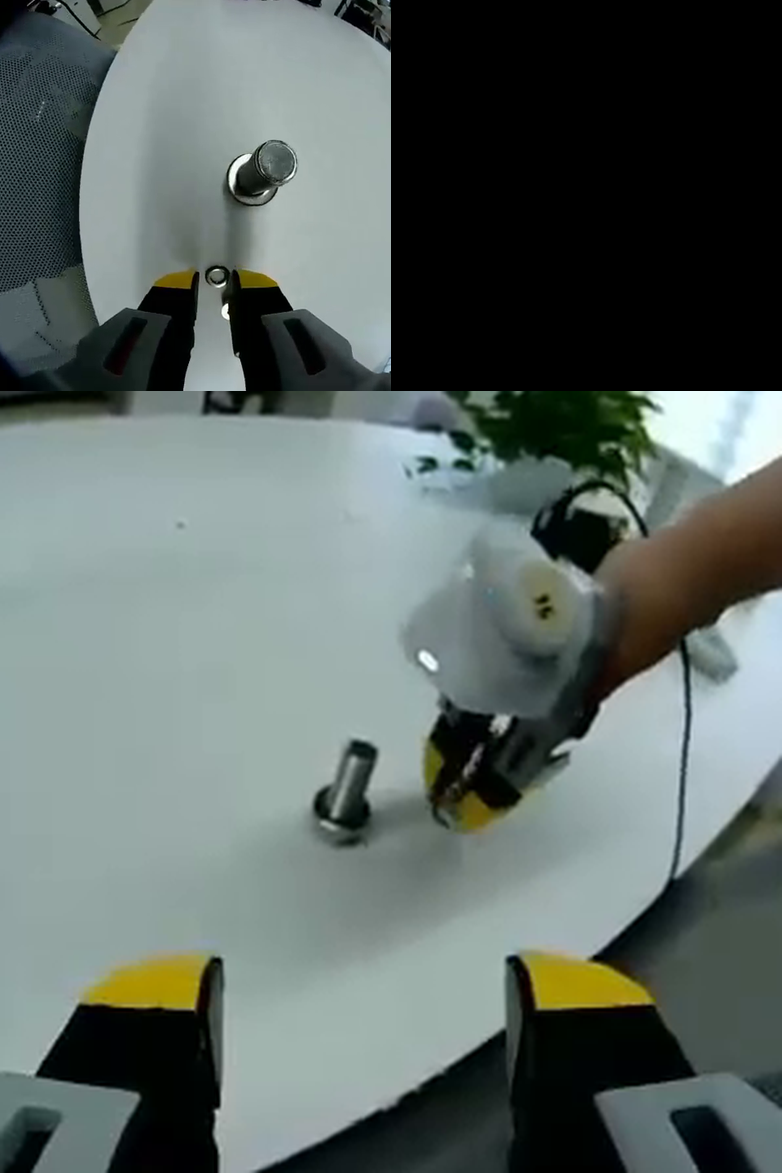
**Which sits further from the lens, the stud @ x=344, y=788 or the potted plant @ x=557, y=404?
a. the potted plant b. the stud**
a. the potted plant

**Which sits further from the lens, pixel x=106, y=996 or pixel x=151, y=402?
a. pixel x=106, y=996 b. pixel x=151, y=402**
b. pixel x=151, y=402

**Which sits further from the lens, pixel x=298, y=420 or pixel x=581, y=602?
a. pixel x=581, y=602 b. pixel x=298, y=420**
b. pixel x=298, y=420

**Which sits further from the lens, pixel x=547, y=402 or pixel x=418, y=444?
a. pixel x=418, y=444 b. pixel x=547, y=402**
a. pixel x=418, y=444

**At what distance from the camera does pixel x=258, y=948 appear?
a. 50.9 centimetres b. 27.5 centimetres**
b. 27.5 centimetres

